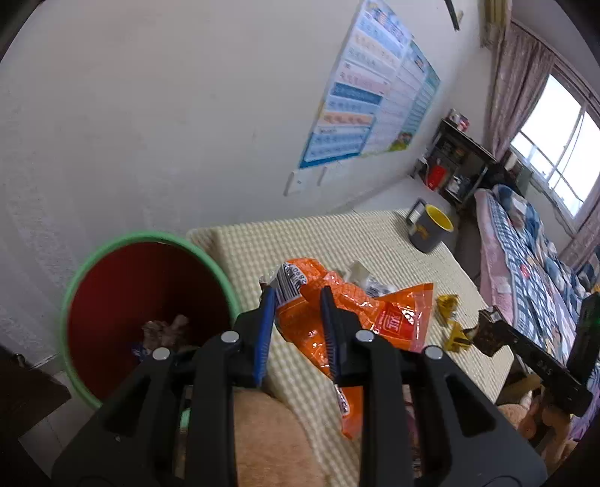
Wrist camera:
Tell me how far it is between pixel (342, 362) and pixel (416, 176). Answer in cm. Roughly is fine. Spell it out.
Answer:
Two hundred sixty-one centimetres
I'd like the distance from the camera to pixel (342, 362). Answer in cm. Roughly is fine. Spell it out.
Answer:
Seven centimetres
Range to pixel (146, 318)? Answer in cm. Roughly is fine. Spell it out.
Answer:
Thirty-four centimetres
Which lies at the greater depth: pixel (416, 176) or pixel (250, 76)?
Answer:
Pixel (416, 176)
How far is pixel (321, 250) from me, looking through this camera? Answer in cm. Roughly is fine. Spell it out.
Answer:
Thirty-nine centimetres
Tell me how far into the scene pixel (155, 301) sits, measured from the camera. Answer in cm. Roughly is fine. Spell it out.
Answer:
Thirty-four centimetres
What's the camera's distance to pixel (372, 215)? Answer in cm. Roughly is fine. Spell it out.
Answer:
Fifty-two centimetres
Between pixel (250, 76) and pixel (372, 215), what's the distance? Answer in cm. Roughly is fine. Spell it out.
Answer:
Forty centimetres
